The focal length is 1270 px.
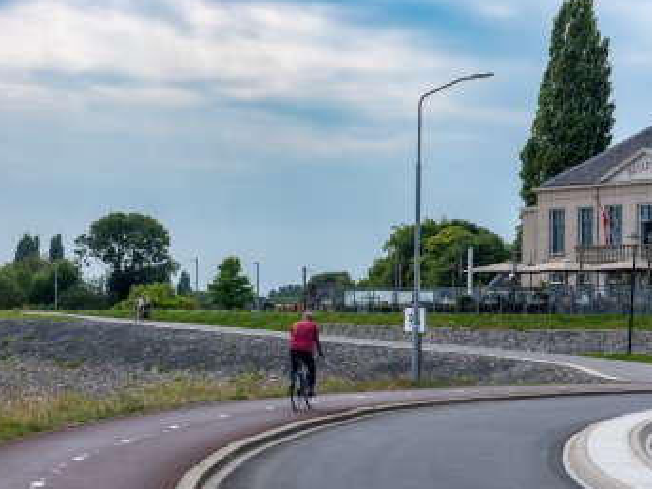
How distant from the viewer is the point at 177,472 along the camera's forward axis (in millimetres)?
15134

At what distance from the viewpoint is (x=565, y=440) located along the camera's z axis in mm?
20651

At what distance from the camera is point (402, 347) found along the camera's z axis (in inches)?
2261

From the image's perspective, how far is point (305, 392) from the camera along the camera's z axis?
25.8m

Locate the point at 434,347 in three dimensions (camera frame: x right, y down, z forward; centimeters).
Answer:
(492, 467, 5757)

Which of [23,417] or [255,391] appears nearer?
[23,417]

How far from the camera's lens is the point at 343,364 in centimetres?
5738

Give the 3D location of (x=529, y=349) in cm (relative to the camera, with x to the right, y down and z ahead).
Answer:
(963, 495, 5969)

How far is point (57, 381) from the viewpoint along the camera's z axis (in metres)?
67.3

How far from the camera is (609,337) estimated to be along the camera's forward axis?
58.2 meters

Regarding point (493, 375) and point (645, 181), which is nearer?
point (493, 375)

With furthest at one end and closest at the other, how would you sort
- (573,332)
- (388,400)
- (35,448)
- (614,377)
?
(573,332)
(614,377)
(388,400)
(35,448)

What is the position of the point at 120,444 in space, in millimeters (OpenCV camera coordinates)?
(-2947, 2876, 18468)

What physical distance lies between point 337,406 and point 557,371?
2077 cm

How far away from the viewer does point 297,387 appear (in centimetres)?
2610

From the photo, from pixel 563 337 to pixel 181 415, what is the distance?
38.2 meters

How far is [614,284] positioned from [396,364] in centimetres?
1479

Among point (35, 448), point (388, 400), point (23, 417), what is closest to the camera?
point (35, 448)

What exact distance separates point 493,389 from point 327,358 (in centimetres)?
2470

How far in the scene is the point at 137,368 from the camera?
225 ft

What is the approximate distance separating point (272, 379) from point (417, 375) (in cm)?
2008

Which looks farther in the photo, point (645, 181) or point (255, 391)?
point (645, 181)

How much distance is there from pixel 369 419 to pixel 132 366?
46521 mm
